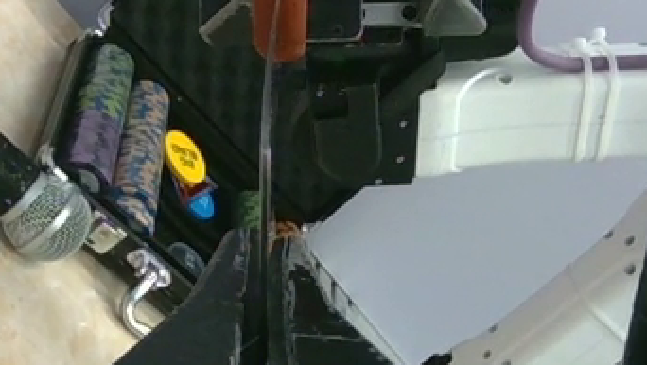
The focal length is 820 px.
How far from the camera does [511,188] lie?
859 millimetres

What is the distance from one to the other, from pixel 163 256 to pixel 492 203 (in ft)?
1.397

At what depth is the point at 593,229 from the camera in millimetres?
876

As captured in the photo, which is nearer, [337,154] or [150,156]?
[337,154]

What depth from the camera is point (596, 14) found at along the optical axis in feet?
2.501

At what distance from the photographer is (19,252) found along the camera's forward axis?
19.11 inches

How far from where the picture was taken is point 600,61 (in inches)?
17.06

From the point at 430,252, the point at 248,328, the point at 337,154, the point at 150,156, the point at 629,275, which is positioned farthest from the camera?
the point at 430,252

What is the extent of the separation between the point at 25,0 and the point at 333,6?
1.501ft

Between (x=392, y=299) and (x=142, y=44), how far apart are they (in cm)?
41.6

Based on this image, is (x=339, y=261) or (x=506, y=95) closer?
(x=506, y=95)

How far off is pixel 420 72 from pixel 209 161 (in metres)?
0.375

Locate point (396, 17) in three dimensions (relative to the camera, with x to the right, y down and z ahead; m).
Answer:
(0.027, -0.062, 0.306)

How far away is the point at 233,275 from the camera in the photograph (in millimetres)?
117

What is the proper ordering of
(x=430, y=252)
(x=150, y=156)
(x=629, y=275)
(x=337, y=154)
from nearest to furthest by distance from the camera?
(x=337, y=154) → (x=629, y=275) → (x=150, y=156) → (x=430, y=252)

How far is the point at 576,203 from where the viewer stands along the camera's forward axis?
863 mm

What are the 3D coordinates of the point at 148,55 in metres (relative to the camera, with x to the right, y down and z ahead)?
(-0.151, -0.109, 0.693)

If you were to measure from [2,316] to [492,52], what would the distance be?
0.300 metres

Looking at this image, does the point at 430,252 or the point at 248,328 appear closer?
the point at 248,328

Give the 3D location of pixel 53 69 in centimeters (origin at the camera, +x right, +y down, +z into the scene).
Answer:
(-21.8, -9.2, 64.4)

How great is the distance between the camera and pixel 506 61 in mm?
425

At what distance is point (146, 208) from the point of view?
56.3 centimetres

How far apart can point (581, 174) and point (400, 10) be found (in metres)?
0.593
